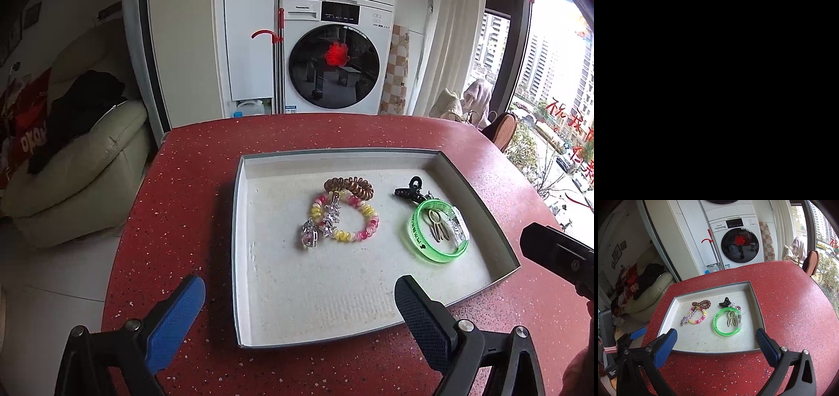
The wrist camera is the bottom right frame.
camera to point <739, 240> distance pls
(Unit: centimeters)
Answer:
92.7 cm
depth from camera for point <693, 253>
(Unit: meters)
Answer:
0.930 m
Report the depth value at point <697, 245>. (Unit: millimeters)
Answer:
1042 mm
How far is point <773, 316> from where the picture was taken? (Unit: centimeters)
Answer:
20.8 cm
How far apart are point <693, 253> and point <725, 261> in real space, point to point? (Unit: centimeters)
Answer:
45.8 cm
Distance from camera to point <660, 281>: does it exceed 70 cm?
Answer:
yes
